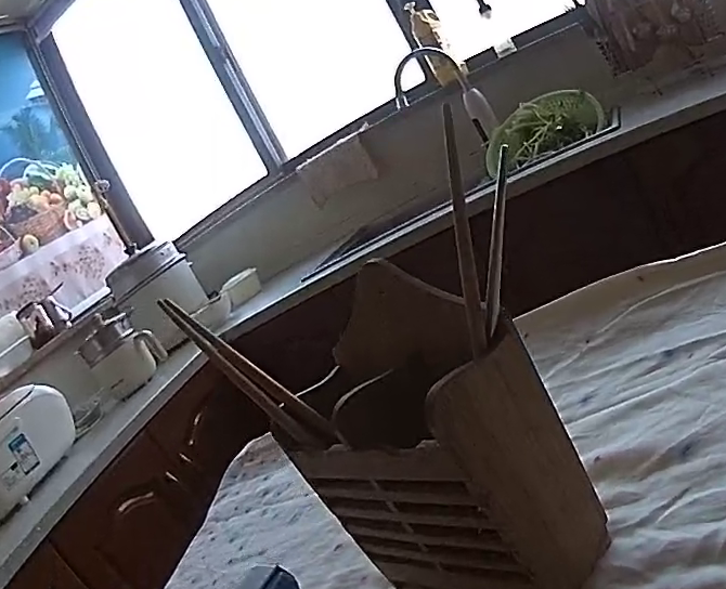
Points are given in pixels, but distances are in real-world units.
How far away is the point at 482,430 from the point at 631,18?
1.463m

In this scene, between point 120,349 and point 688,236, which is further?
point 120,349

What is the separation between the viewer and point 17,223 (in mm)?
2102

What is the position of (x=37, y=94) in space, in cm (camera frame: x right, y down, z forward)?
(-134.2, -80.4, 236.0)

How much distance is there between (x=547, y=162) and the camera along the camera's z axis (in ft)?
4.182

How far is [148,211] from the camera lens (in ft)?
8.413

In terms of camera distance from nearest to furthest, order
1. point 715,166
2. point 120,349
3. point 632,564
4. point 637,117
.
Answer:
1. point 632,564
2. point 715,166
3. point 637,117
4. point 120,349

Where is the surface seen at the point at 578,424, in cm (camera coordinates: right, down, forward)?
(15.2, 9.3, 45.0)

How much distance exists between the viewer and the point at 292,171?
227.0 cm

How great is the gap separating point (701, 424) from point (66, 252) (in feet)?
7.548

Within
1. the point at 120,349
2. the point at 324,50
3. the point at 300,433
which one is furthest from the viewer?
the point at 324,50

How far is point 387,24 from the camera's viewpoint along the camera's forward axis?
2017 millimetres

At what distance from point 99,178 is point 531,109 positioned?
174.8cm

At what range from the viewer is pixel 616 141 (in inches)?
46.86

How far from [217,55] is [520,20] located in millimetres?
1054

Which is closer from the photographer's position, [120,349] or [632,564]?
[632,564]

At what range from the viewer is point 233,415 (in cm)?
163.7

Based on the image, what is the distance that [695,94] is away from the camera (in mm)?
1203

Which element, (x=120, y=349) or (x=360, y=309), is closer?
(x=360, y=309)

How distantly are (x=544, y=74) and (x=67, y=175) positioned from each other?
176.4 centimetres

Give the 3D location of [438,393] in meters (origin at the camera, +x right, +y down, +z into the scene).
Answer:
(0.031, 0.041, 0.275)

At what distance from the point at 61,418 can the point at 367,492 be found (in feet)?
4.448

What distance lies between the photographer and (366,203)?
79.32 inches
